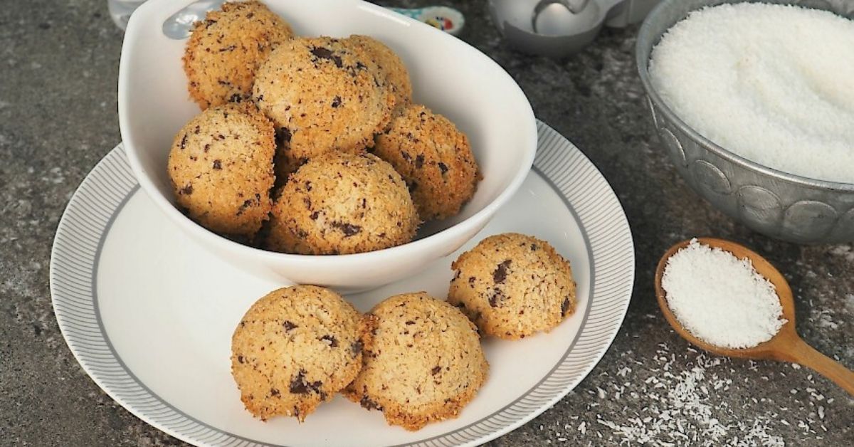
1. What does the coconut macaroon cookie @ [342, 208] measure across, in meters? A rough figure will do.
around 0.05 m
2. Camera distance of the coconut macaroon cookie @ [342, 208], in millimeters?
around 442 mm
